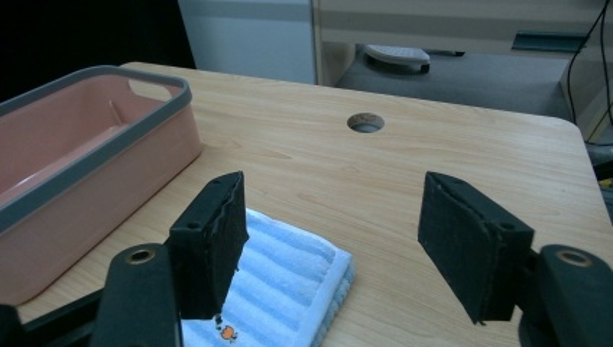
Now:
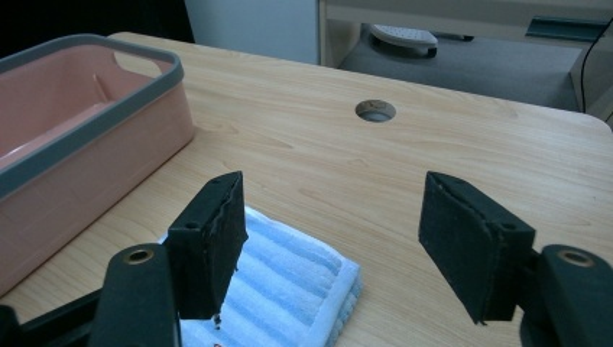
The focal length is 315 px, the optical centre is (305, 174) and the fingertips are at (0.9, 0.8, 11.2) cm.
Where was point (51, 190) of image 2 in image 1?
[80, 199]
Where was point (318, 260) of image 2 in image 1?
[315, 251]
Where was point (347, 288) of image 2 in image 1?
[341, 273]
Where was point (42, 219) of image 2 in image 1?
[72, 225]
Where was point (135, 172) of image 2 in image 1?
[150, 185]
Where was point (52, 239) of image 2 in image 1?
[80, 244]
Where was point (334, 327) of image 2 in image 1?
[330, 308]
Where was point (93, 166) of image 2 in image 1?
[114, 179]
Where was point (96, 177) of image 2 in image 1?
[117, 188]
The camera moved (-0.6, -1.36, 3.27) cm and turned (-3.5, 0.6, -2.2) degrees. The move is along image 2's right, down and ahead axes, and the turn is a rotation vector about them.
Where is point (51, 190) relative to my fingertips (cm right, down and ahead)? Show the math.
Same point in image 1: (80, 199)
Lens distortion: small
Corrected for the turn = (80, 199) rotated by (3.5, -0.6, 2.2) degrees = (75, 171)
Shift in x = 75 - 51 = 24 px
Pixels from centre = 75 - 305 = -230 px
Depth = (focal length × move right - pixels from centre × move ahead) / shift = (315 × (-0.6) - (-230) × 3.27) / 24 = (-189 - (-752.1)) / 24 = 563.1 / 24 = 23.5 cm
Right of the camera ≈ -19.2 cm
Down from the camera ≈ 1.2 cm
Offset = (right, down, depth) - fingertips = (-19.2, 1.2, 23.5) - (0.9, 0.8, 11.2) = (-20.1, 0.4, 12.3) cm
Between the fingers? no
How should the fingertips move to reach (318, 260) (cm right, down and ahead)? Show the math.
Same point in image 1: (315, 251)
Lens distortion: small
Corrected for the turn = (315, 251) rotated by (3.5, -0.6, 2.2) degrees = (309, 231)
Shift in y = 231 - 260 = -29 px
Pixels from centre = 231 - 174 = 57 px
Depth = (focal length × move down - pixels from centre × move ahead) / shift = (315 × (-1.36) - 57 × 3.27) / (-29) = (-428.4 - 186.39) / (-29) = -614.79 / (-29) = 21.2 cm
Right of the camera = (x - centre x) × depth / focal length = (318 - 305) × 21.2 / 315 = 0.9 cm
Down from the camera = (y - centre y) × depth / focal length = (260 - 174) × 21.2 / 315 = 5.8 cm
Offset = (right, down, depth) - fingertips = (0.9, 5.8, 21.2) - (0.9, 0.8, 11.2) = (0.0, 5.0, 10.0) cm
Between the fingers? no
